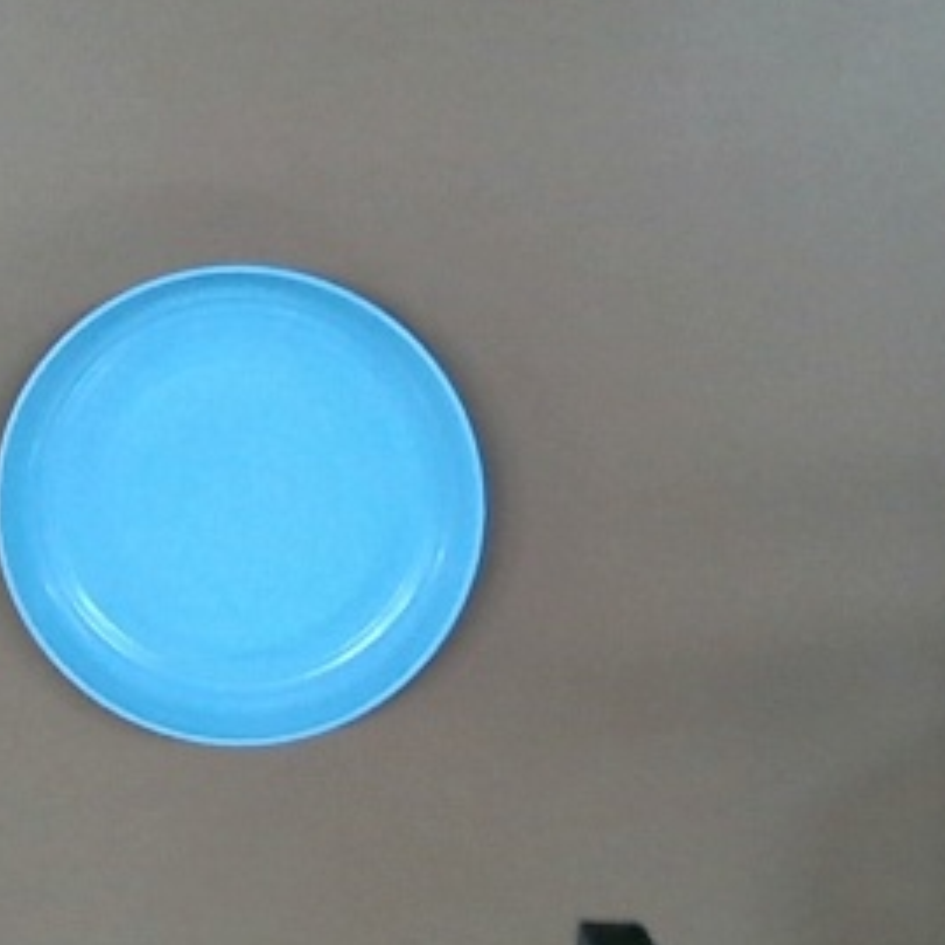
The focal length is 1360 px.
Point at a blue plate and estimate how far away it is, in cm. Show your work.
Location: (239, 502)
Opposite edges: (239, 267), (239, 747)
Span in the image = 747 - 267 = 480 px
Physical span ≈ 19.8 cm
Distance = focal length × physical span / span in the image = 1360 × 19.8 / 480 = 56.1 cm
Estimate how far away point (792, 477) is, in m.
0.565
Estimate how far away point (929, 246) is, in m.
0.549
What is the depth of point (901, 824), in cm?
59.1
